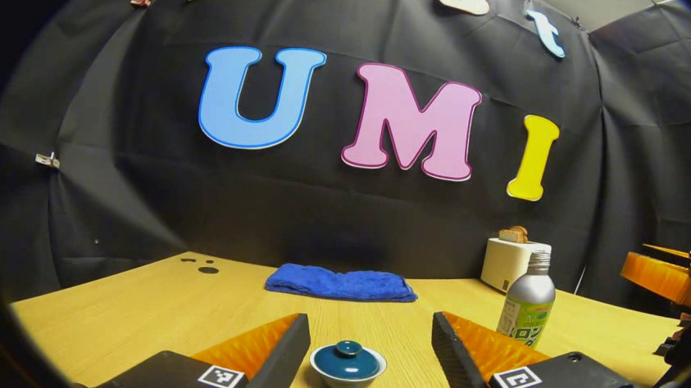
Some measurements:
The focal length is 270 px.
Tell me if the spot at (527, 123) is beyond 14 in from the camera.
Answer:
yes
Tell me how far into the scene the spot at (487, 350) sits, measured from the camera. Tell me briefly.
Answer:
3.3 in.
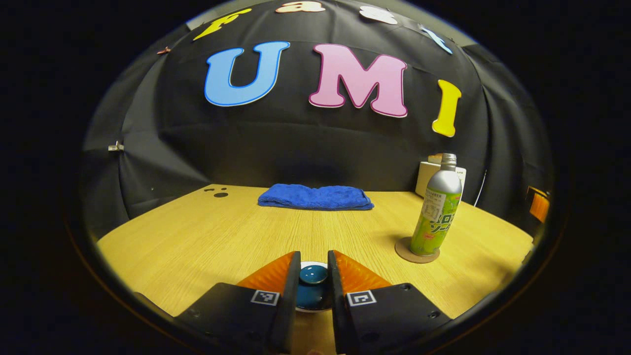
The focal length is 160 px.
Tell me if the spot at (199, 160) is beyond 11 in from the camera.
Answer:
yes
Tell me how far into the scene the spot at (247, 242) sits, measured from the camera. Tell me briefly.
Answer:
10.0 in.
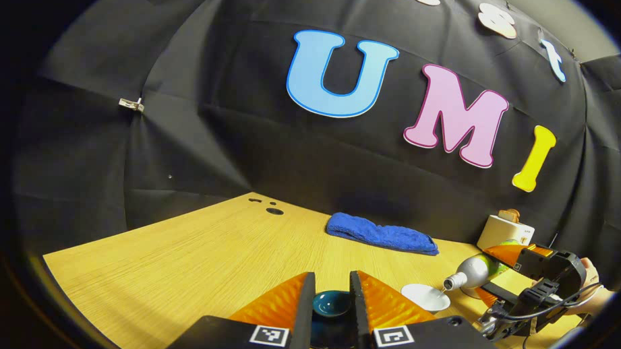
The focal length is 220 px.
Tell me if the spot at (463, 168) is beyond 20 in from the camera.
Answer:
yes
Tell me how far into the scene the spot at (282, 184) sits, measured from the camera. Tell me briefly.
Answer:
30.9 in.
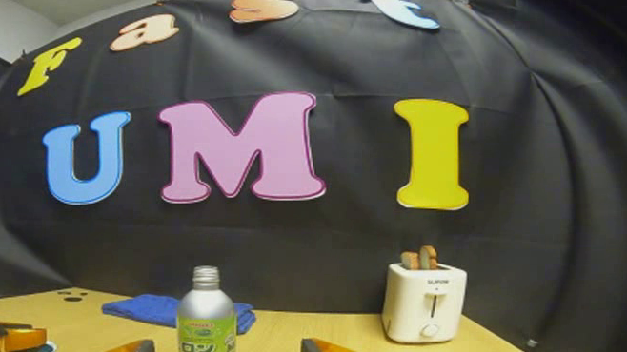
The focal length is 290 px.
Tell me if the spot at (85, 146) is beyond 16 in from the camera.
Answer:
yes
Tell me how far into the scene the spot at (13, 228) sits, measured from the camera. Tell me briefly.
Answer:
19.0 in.
